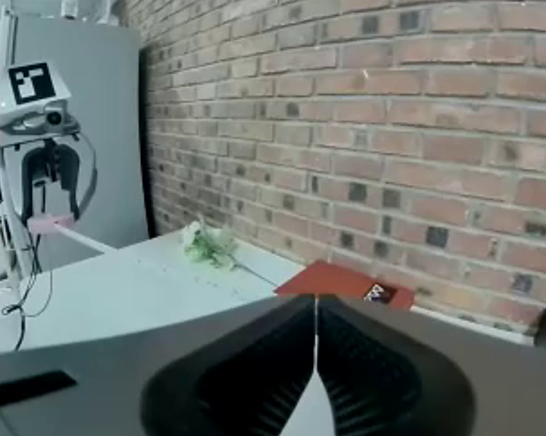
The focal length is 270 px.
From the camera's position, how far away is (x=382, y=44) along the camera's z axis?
0.425 m

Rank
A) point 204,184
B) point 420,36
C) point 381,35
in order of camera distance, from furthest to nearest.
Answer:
point 204,184 > point 381,35 > point 420,36

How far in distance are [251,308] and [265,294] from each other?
54.3 cm

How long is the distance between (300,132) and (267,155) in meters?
0.128

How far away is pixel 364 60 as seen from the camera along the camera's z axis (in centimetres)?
46.1

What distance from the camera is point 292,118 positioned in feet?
2.053

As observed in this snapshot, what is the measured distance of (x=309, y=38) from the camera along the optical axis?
1.740ft

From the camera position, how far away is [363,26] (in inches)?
17.23

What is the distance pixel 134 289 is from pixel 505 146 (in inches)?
32.61

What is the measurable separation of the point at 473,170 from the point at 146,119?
4.269 ft

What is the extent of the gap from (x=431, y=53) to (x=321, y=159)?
32.6 centimetres

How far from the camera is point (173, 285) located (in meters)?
0.663

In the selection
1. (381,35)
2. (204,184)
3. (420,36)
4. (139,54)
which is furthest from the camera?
(139,54)

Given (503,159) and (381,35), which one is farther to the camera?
(381,35)

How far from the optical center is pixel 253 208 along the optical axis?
819mm

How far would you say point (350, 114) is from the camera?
52.1cm

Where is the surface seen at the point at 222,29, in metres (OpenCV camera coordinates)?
(-0.175, -0.564, 0.715)

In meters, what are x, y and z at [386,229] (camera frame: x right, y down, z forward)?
(0.236, 0.030, 0.542)

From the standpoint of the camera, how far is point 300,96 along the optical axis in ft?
1.948

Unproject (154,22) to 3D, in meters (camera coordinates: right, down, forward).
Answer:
(-0.568, -0.833, 0.999)

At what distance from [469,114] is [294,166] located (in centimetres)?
41.4

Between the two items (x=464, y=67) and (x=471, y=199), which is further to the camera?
(x=471, y=199)

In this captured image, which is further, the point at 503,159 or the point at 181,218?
the point at 181,218
